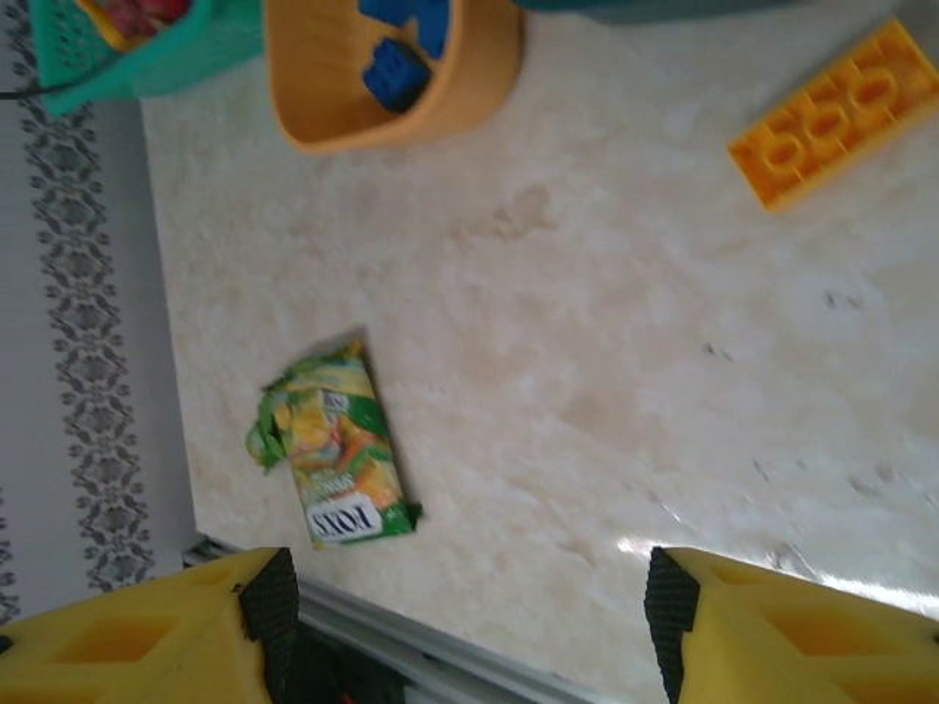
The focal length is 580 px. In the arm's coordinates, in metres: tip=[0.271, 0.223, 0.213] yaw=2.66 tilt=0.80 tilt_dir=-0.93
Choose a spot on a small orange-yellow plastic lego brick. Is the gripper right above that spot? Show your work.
Small orange-yellow plastic lego brick: at (878, 88)
Where the gripper would land: (798, 391)
Offset right in the picture: about 0.023 m
Offset up in the picture: about 0.111 m
Picture right, in the arm's axes = (cos(yaw), sin(yaw)) = (cos(2.66), sin(2.66)) = (-0.886, 0.463)
Picture up, in the arm's axes = (-sin(yaw), cos(yaw)) = (-0.463, -0.886)
Move = offset right * picture right + offset up * picture up = 0.023 * (-0.886, 0.463) + 0.111 * (-0.463, -0.886) = (-0.072, -0.088) m
Goal = tip + move = (0.271, 0.223) + (-0.072, -0.088) = (0.199, 0.135) m
Distance to move = sqrt((-0.072)^2 + (-0.088)^2) = 0.114 m
Lined up (within 0.02 m)? 0.114 >= 0.02, so no
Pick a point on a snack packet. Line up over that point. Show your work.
Snack packet: at (320, 418)
Where the gripper would land: (798, 391)
Offset right in the picture: about -0.310 m
Offset up in the picture: about -0.056 m
Picture right, in the arm's axes = (cos(yaw), sin(yaw)) = (cos(2.66), sin(2.66)) = (-0.886, 0.463)
Picture up, in the arm's axes = (-sin(yaw), cos(yaw)) = (-0.463, -0.886)
Move = offset right * picture right + offset up * picture up = -0.310 * (-0.886, 0.463) + (-0.056) * (-0.463, -0.886) = (0.301, -0.094) m
Goal = tip + move = (0.271, 0.223) + (0.301, -0.094) = (0.572, 0.129) m
Distance to move = sqrt(0.301^2 + (-0.094)^2) = 0.315 m
Lined up before the move (within 0.02 m)? 0.315 >= 0.02, so no
